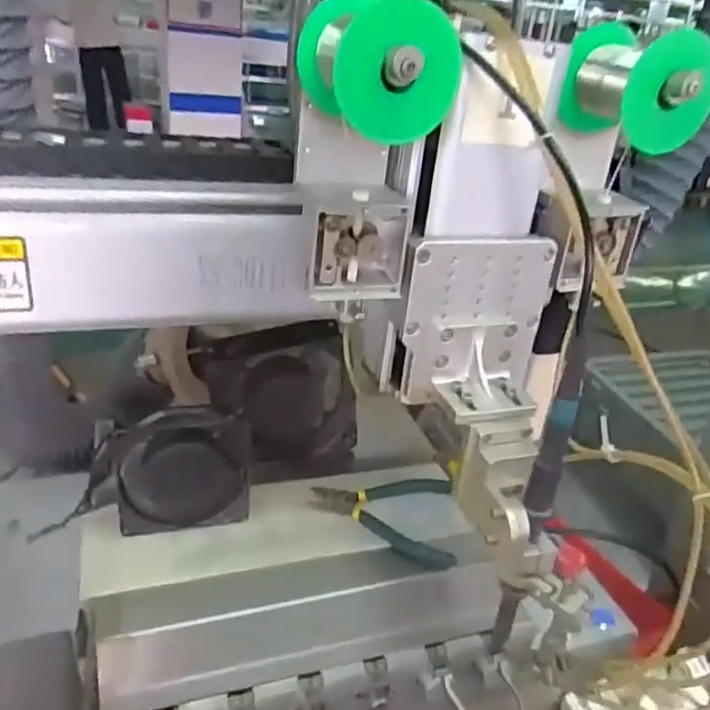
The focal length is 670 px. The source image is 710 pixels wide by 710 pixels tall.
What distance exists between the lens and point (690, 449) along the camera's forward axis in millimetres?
361

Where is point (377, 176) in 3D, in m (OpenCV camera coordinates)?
(0.015, -0.116, 0.432)

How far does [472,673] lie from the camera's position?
18.94 inches

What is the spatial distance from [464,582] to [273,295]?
11.01 inches

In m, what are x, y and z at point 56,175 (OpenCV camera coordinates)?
(-0.196, -0.118, 0.444)

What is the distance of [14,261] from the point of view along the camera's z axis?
1.372ft

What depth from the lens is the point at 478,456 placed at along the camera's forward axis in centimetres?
42.2

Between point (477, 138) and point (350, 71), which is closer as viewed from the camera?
point (350, 71)

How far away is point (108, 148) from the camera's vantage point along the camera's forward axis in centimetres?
47.0

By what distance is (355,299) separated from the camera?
1.373 ft

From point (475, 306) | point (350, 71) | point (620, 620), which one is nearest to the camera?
point (350, 71)

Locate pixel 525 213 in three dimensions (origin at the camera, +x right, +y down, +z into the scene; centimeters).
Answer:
(11.3, -9.4, 44.0)

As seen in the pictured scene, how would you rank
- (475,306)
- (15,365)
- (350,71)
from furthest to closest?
(15,365) → (475,306) → (350,71)

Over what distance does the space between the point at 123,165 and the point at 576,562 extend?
51.9 cm

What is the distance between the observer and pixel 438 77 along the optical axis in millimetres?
339

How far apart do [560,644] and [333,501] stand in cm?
19.8

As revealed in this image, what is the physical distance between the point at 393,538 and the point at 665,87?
0.36m

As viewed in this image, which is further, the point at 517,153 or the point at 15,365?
the point at 15,365

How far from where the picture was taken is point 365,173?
16.88 inches

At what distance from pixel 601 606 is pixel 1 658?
1.602 feet

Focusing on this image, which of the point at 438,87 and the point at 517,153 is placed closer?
the point at 438,87

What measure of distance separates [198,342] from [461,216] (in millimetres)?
300

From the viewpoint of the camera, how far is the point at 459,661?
1.583 feet
